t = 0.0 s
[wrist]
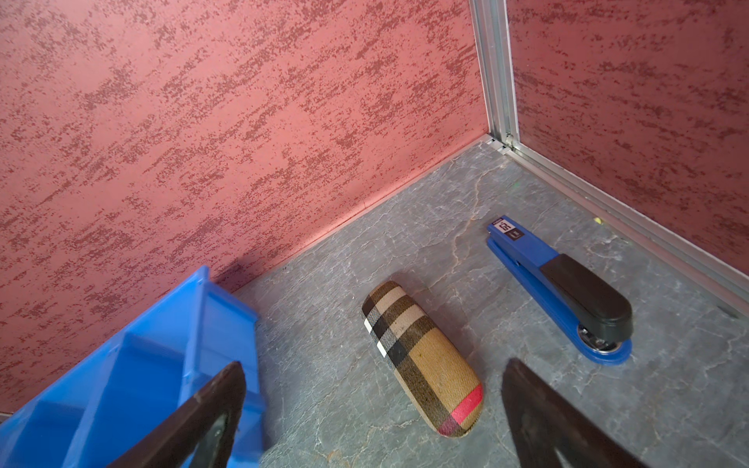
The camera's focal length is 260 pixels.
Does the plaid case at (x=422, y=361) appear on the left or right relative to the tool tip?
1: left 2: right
2
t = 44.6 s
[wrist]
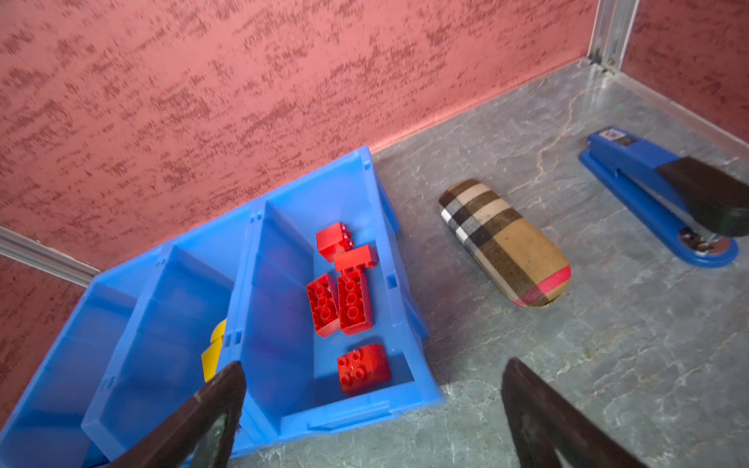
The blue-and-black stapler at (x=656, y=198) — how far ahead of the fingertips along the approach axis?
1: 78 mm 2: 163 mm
2
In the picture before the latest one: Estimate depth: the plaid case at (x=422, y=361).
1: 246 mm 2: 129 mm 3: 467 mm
1
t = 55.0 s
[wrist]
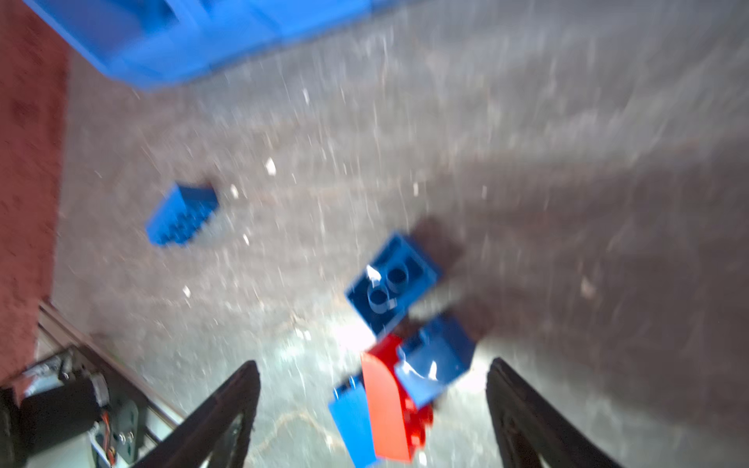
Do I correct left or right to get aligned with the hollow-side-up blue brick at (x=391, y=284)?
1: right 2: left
1
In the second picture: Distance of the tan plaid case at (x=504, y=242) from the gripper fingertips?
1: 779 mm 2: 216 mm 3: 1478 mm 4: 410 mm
2
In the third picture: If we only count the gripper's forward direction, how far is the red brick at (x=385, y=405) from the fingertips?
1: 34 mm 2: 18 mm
2
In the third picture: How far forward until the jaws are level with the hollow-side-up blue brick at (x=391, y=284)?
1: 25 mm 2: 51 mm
2
